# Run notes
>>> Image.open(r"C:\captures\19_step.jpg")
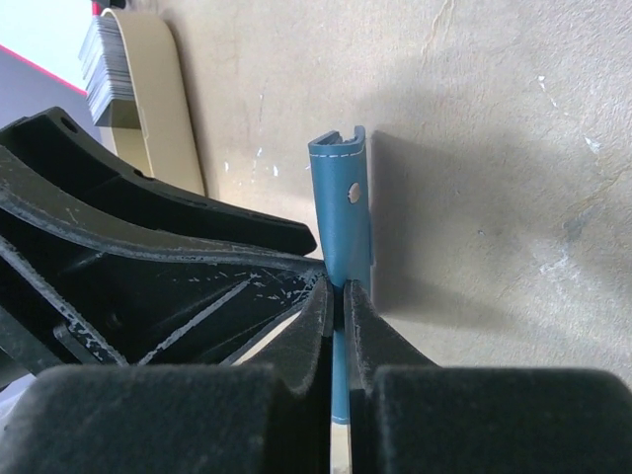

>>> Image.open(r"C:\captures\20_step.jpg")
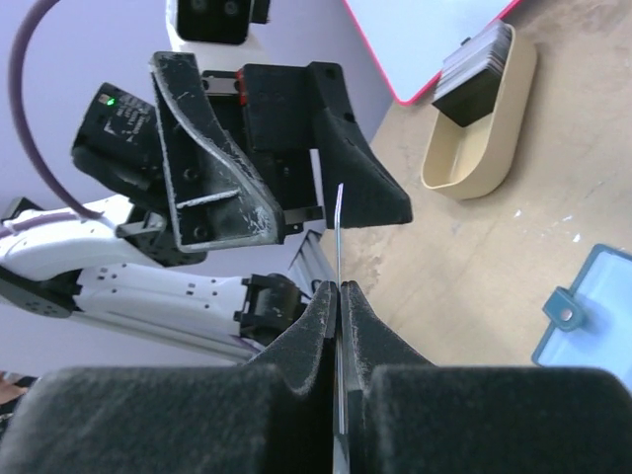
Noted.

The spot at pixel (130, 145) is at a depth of 0.287 m.
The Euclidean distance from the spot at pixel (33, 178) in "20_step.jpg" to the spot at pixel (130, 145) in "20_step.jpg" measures 0.549 m.
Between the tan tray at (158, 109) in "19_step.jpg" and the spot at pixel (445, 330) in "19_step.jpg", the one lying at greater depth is the tan tray at (158, 109) in "19_step.jpg".
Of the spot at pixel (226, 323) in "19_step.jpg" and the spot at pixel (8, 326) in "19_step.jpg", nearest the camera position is the spot at pixel (8, 326) in "19_step.jpg".
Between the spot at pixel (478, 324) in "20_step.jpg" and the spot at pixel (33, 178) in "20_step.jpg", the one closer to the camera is the spot at pixel (478, 324) in "20_step.jpg".
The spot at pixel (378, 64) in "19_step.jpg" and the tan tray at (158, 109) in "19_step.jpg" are 0.214 m apart.
